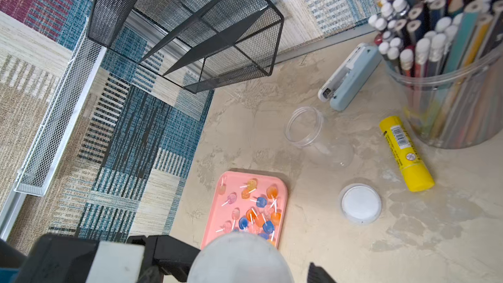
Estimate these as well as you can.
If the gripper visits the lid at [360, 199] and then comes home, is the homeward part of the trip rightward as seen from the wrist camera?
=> no
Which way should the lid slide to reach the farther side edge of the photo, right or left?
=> left
